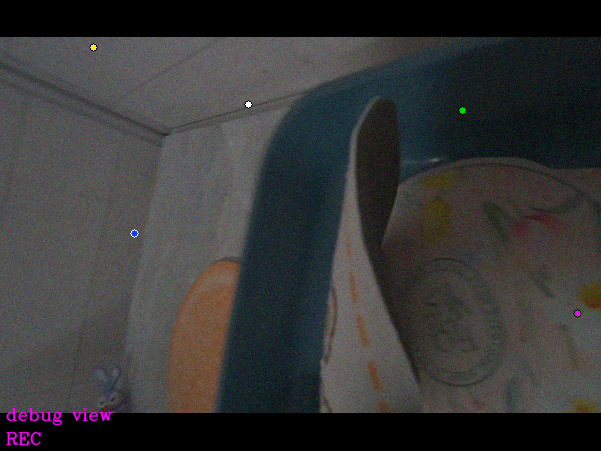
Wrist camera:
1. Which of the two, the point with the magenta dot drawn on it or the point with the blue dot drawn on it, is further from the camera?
The point with the blue dot drawn on it
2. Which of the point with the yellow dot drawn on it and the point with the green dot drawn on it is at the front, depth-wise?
The point with the green dot drawn on it
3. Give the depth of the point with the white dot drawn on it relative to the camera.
0.412 metres
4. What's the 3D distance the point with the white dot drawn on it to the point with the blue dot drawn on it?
0.360 metres
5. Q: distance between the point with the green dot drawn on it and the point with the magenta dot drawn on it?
0.110 metres
